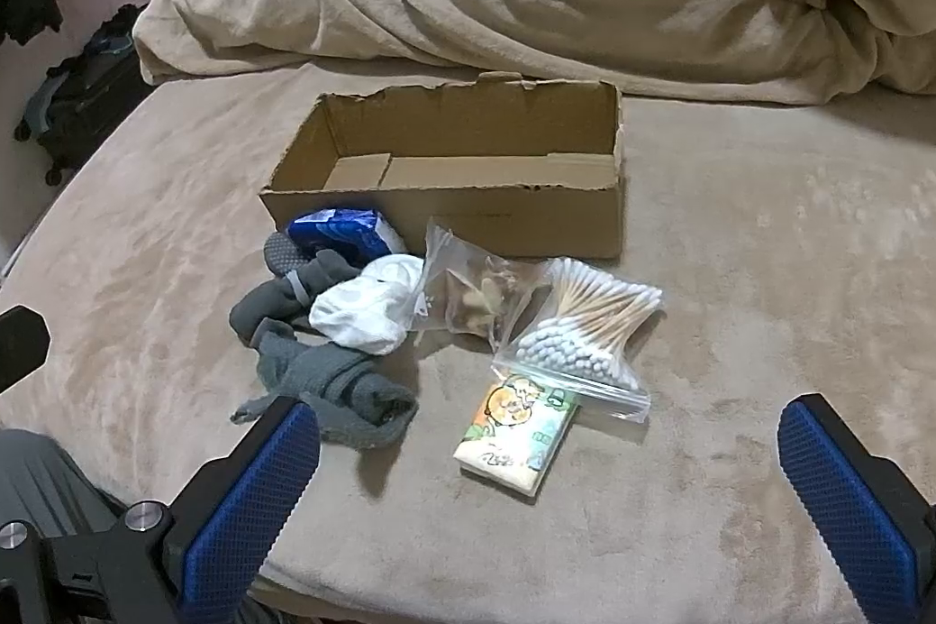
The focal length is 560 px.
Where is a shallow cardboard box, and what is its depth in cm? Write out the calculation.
Location: (514, 164)
Endpoints: (282, 158), (620, 168)
Span in pixels = sqrt((620 - 282)^2 + (168 - 158)^2) = 338 px
Real span ≈ 26.6 cm
Depth = focal length * real span / span in pixels = 560 * 26.6 / 338 = 44.1 cm
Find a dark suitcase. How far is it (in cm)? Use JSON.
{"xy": [89, 91], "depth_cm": 106.8}
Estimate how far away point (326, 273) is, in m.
0.34
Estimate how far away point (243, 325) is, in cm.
33.6
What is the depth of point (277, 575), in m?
0.27
